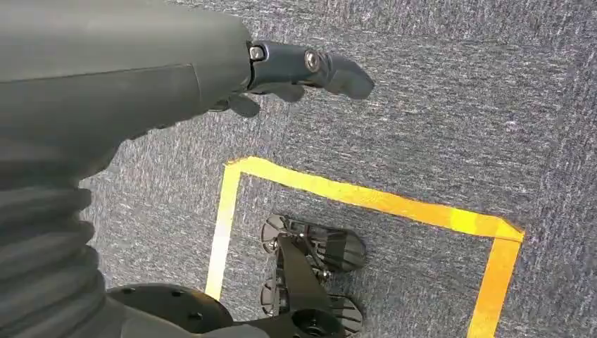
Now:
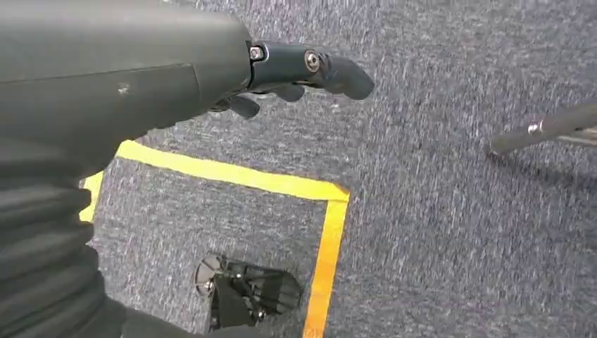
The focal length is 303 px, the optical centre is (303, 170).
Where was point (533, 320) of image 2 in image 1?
out of view
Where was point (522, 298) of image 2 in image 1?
out of view
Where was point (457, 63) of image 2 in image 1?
out of view
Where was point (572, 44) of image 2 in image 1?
out of view
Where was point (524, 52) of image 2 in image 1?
out of view
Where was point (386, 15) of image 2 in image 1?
out of view
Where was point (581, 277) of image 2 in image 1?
out of view
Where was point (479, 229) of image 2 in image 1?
out of view
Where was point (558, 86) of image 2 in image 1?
out of view
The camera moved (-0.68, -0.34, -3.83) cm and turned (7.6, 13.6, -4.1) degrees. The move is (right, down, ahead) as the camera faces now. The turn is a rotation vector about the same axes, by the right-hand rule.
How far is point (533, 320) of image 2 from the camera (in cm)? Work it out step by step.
Match in image 1: out of view, so can't triangulate
Depth by eye: about 36.3 cm
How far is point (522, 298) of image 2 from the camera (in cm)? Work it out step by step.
Match in image 1: out of view, so can't triangulate
Depth by eye: about 36.5 cm
